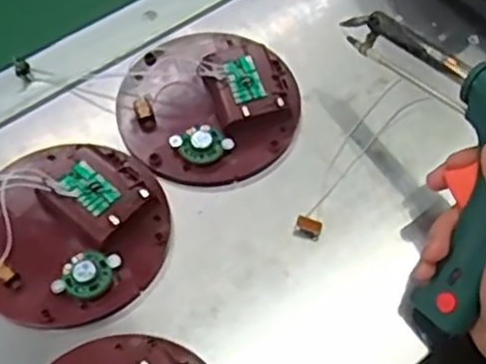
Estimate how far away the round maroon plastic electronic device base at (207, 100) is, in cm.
49.7
